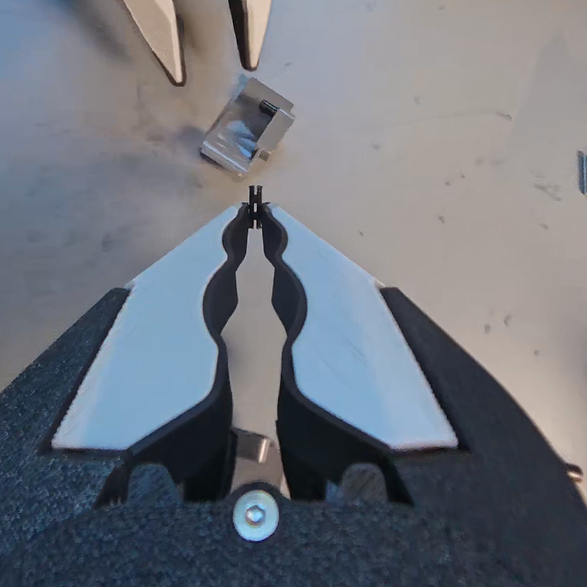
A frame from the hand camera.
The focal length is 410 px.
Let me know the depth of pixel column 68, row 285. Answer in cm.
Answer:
15.1
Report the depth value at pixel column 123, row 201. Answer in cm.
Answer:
16.0
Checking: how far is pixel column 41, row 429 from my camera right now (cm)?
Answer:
6.5
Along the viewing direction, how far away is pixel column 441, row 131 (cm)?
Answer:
21.0
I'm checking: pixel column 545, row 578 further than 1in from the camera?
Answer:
Yep
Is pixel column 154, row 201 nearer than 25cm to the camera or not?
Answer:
Yep
